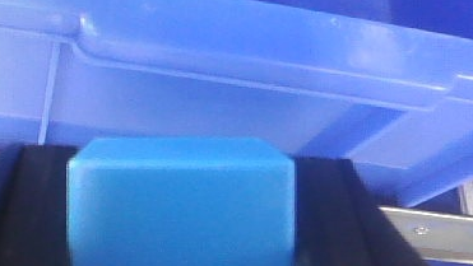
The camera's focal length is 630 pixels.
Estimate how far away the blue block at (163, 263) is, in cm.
9.2
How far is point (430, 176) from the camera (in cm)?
32.3
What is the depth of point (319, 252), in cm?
8.9
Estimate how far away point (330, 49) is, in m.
0.197
